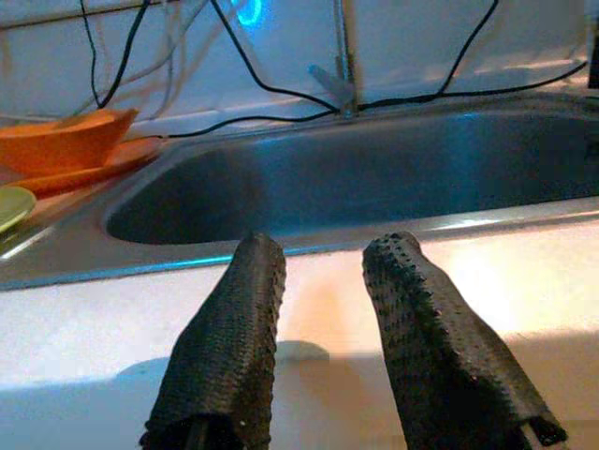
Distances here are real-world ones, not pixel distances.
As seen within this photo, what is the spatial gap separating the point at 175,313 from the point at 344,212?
1.359ft

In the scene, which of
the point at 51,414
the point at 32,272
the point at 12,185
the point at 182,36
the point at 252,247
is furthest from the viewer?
the point at 182,36

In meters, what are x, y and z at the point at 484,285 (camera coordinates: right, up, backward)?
(0.069, -0.024, -0.138)

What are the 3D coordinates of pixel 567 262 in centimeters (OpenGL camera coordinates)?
(10.5, -1.7, -14.6)

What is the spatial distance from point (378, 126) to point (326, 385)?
17.70 inches

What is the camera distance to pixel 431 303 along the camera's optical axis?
2.69 inches

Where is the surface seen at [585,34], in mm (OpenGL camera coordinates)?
(415, 268, -542)

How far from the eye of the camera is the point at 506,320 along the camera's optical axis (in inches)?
4.71

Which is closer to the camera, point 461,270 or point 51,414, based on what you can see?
point 51,414

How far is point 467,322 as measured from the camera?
0.215 feet

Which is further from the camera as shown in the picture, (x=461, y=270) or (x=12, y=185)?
(x=12, y=185)

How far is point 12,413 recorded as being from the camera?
0.124 meters

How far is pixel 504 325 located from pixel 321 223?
0.434 meters

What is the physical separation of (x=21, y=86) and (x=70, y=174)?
0.326m

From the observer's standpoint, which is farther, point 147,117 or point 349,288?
point 147,117

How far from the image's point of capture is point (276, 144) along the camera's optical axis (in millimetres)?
525

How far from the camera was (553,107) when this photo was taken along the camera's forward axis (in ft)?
1.444

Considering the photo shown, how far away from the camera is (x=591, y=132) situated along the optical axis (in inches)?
14.66

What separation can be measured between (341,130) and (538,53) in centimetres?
32.5

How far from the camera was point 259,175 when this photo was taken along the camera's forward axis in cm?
53.3

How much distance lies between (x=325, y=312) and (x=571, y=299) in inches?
3.29

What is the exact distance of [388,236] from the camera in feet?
0.320

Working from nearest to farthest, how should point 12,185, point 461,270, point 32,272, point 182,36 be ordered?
point 461,270 → point 32,272 → point 12,185 → point 182,36
